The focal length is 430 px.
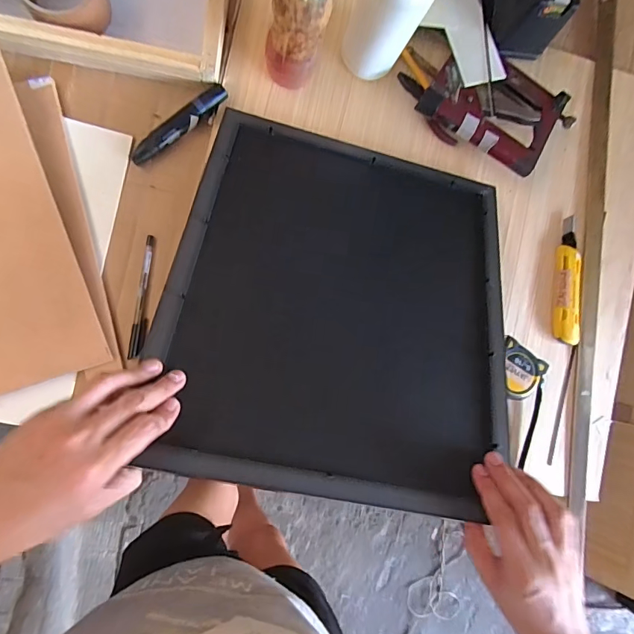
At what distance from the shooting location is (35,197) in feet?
1.505

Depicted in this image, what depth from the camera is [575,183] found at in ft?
1.928

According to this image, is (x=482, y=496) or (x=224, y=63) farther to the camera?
(x=224, y=63)

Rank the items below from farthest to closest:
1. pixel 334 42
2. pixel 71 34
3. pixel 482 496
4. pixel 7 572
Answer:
1. pixel 7 572
2. pixel 334 42
3. pixel 71 34
4. pixel 482 496

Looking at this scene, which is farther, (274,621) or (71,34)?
(71,34)

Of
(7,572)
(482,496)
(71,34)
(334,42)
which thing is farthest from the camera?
(7,572)

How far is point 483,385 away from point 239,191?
325 mm

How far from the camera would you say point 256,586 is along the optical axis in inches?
18.13

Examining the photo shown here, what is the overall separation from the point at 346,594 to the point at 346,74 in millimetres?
1418

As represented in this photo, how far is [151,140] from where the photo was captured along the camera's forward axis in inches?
19.46

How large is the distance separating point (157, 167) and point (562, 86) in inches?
21.31

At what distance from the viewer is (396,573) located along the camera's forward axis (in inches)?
53.22

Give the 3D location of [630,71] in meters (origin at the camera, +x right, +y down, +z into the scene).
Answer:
(0.450, -0.353, 0.617)

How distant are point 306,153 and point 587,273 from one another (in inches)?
16.10

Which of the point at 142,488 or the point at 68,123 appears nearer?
the point at 68,123

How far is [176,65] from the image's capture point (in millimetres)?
477

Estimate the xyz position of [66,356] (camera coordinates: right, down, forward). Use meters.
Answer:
(-0.283, 0.044, 0.486)

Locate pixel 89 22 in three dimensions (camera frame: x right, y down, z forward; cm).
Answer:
(-25.6, -33.1, 48.4)

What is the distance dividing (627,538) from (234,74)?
141.9cm

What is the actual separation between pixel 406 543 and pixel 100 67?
4.682 feet

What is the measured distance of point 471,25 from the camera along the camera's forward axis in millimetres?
535

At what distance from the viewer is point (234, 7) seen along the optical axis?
20.72 inches

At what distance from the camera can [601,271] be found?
594 mm
